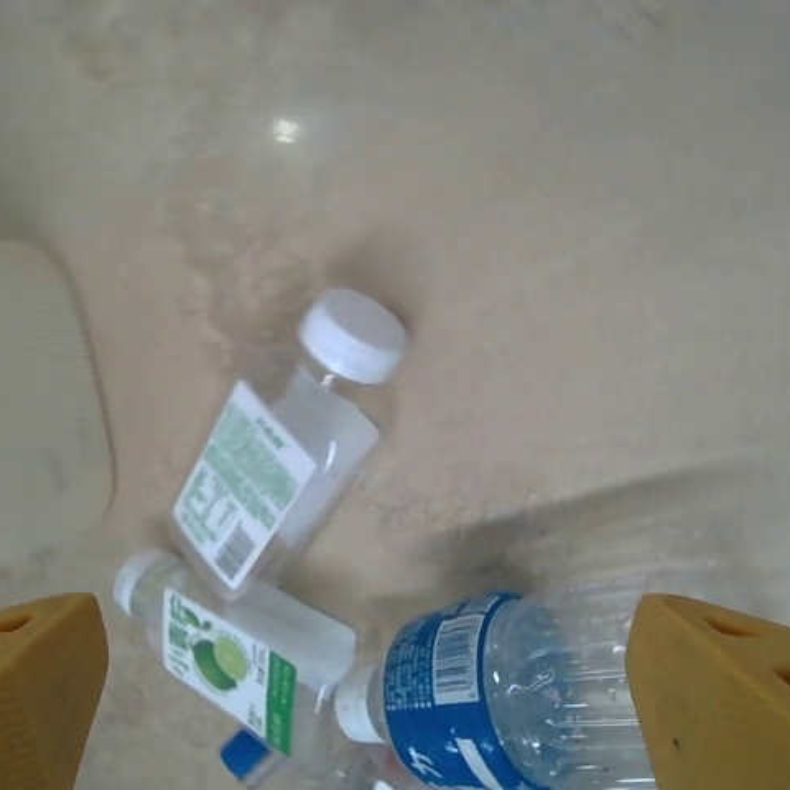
Is the bottle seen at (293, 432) too wide to fit between gripper fingers opened all the way to 5 inches? (yes/no) no
the move from the blue label seen at (443, 736) to the bottle seen at (293, 432) in camera left/right, up/down, forward/back? Roughly is fine. left: 2 inches, up: 4 inches, forward: 2 inches
